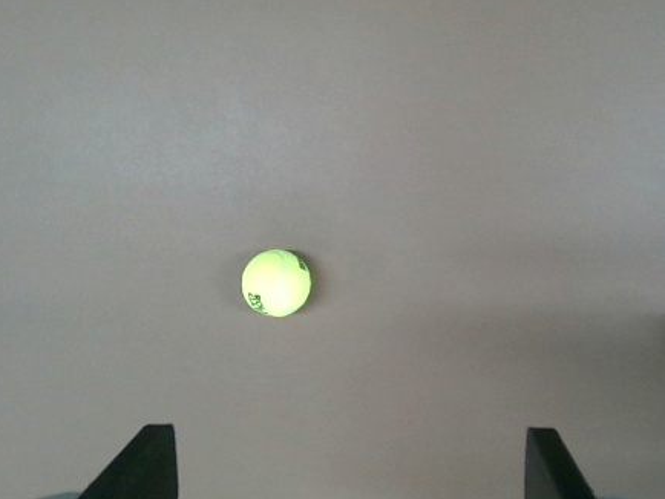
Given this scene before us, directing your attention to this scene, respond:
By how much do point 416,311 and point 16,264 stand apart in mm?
434

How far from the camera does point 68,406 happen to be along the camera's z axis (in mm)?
683

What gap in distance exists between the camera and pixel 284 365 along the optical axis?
65.5cm

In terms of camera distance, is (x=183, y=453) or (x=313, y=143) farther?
(x=183, y=453)

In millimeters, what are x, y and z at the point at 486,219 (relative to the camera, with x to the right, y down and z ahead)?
(164, -32, 617)

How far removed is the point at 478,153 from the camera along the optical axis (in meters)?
0.61

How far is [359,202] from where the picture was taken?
62.8 centimetres

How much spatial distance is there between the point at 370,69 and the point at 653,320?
40.5 centimetres

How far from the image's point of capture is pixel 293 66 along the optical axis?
61.9cm

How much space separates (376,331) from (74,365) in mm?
332

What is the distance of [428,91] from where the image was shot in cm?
60.9

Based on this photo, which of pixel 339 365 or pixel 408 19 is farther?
pixel 339 365

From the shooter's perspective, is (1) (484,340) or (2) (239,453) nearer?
(1) (484,340)

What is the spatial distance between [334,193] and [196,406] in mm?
279

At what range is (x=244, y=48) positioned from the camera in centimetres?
62.2

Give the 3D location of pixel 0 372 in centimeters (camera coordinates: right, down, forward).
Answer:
(-36.1, 13.5, 68.5)

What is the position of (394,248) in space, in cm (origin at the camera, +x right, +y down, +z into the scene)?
(6.7, -0.1, 63.0)

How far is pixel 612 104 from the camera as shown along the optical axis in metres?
0.59

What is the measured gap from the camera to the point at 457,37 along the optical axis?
600 mm

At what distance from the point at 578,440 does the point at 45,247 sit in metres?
0.62

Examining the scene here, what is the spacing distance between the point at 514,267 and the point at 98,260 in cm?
44.5
